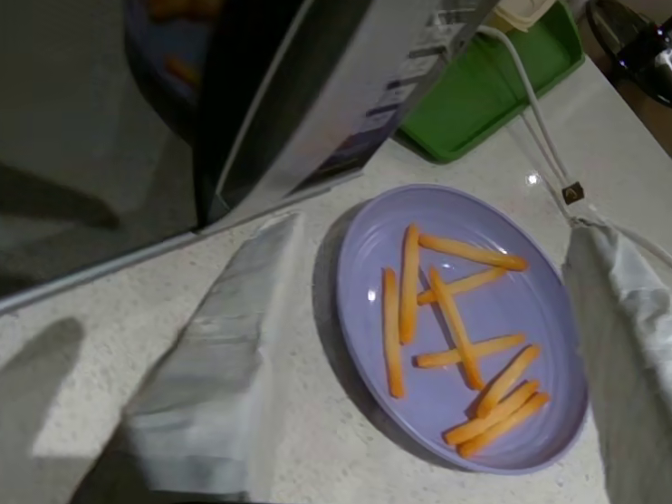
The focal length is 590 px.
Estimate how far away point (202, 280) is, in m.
0.31
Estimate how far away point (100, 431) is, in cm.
25.0
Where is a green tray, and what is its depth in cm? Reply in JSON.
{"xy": [475, 99], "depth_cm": 53.9}
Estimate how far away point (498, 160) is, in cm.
51.4
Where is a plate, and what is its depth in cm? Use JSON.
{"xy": [519, 303], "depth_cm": 42.9}
